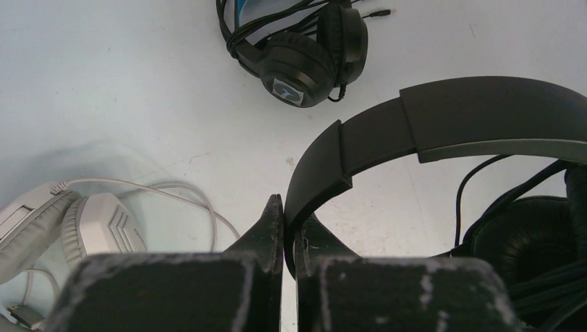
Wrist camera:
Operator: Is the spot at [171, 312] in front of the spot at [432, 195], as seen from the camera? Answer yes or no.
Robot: Yes.
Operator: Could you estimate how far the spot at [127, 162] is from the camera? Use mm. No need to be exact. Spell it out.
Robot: Three hundred ninety-two millimetres.
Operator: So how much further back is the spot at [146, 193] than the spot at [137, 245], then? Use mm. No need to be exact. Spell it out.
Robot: Sixty millimetres.
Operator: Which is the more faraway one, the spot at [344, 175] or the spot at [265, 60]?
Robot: The spot at [265, 60].
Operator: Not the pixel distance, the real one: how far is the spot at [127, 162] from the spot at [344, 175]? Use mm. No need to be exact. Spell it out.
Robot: Three hundred ninety millimetres.
